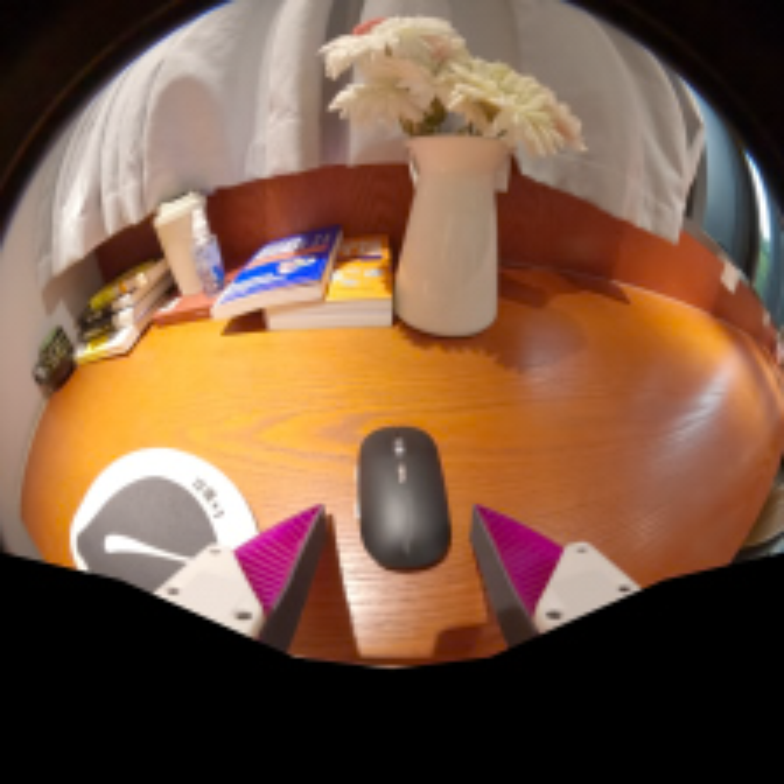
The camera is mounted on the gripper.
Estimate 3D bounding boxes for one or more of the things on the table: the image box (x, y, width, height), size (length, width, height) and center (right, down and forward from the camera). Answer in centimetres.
1. black computer mouse: [357, 427, 95, 143]; [9.8, 5.6, 2.8]; [0.7, 7.1, 19.7] cm

